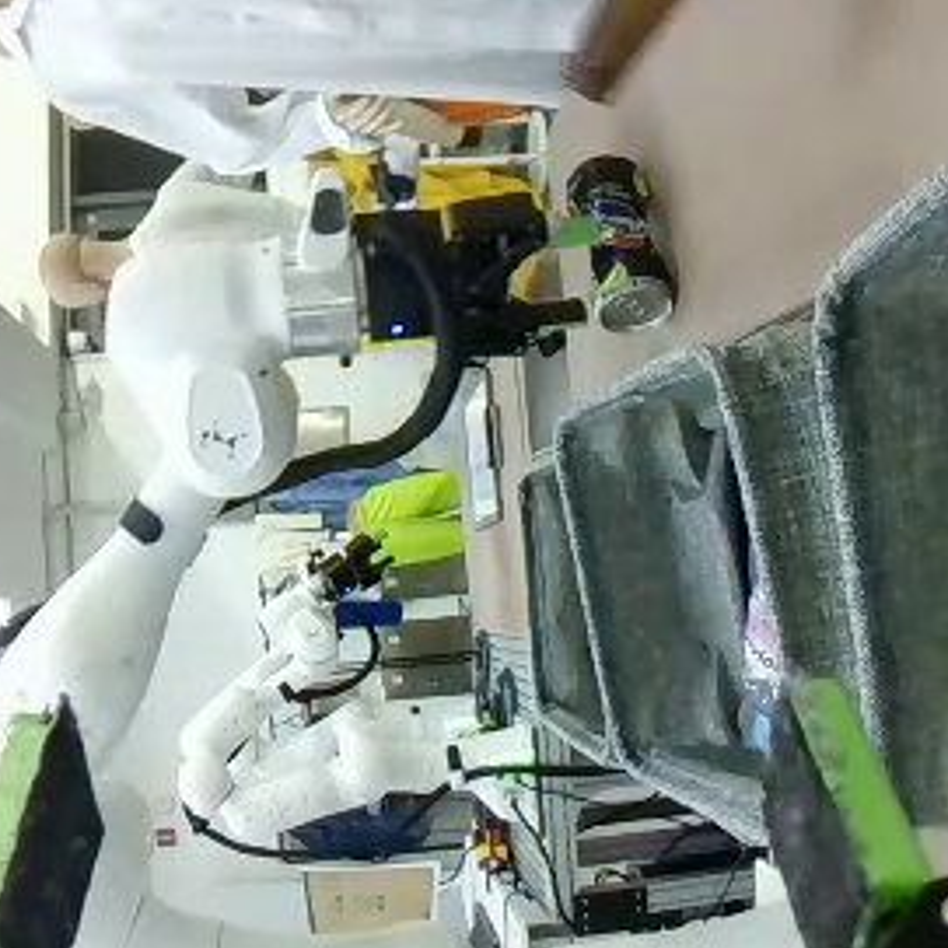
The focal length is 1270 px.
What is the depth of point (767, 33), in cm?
65.0
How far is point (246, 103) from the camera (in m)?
1.47
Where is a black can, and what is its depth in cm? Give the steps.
Location: (638, 292)
Endpoints: (602, 159), (641, 326)
Size in pixels = sqrt((641 - 602)^2 + (326 - 159)^2) = 171 px
True size ≈ 12.5 cm
Depth = focal length * true size / size in pixels = 1270 * 12.5 / 171 = 92.8 cm
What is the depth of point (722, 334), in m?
0.78
